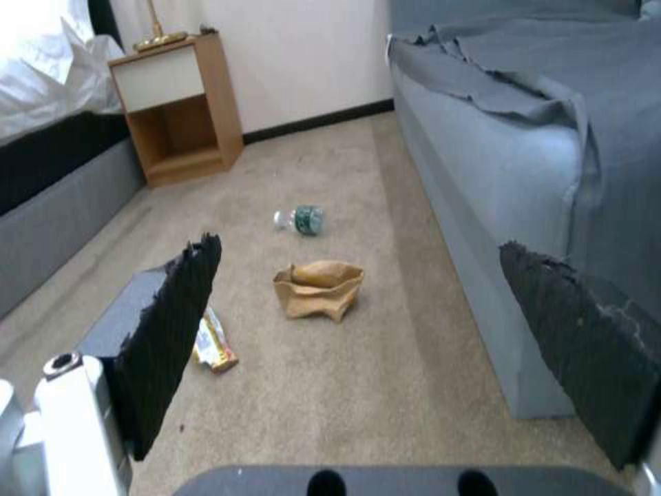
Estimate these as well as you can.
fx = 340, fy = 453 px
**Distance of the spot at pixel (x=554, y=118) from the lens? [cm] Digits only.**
32.9

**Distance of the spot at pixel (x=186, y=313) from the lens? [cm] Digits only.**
8.8

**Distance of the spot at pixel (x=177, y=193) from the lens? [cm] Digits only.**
148.1

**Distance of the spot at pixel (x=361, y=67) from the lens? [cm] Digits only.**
169.6

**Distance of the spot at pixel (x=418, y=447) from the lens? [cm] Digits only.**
47.2

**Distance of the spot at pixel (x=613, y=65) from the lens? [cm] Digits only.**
37.5

